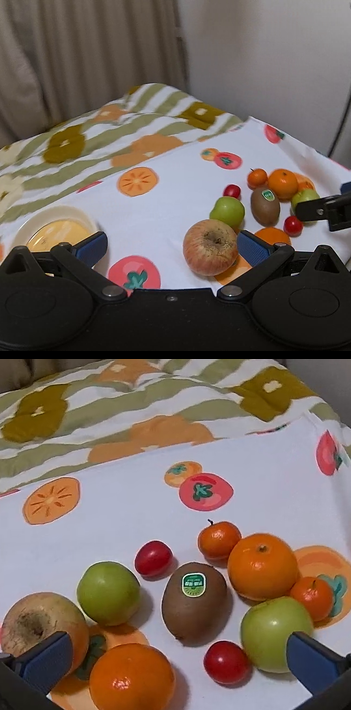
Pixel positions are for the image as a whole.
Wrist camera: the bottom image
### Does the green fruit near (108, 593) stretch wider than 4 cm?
Yes

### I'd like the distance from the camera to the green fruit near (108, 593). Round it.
The green fruit near (108, 593) lies at roughly 27 cm from the camera.

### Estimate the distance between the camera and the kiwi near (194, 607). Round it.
The range from the camera to the kiwi near (194, 607) is 26 cm.

